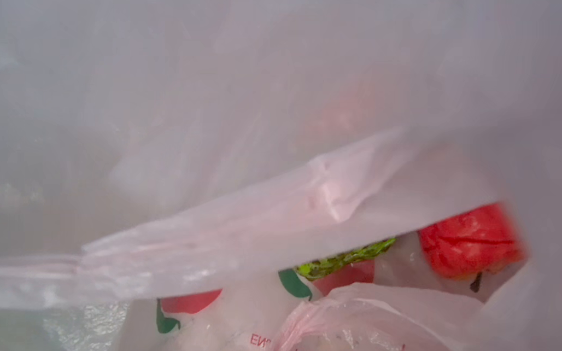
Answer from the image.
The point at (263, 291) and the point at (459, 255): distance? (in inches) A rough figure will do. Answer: Looks like 5in.
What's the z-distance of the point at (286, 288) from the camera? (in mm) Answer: About 230mm.
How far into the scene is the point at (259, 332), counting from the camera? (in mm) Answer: 221mm from the camera.
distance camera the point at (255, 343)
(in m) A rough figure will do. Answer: About 0.22m.
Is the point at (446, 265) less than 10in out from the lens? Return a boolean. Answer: True
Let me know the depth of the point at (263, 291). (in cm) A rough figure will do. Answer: Approximately 23cm.
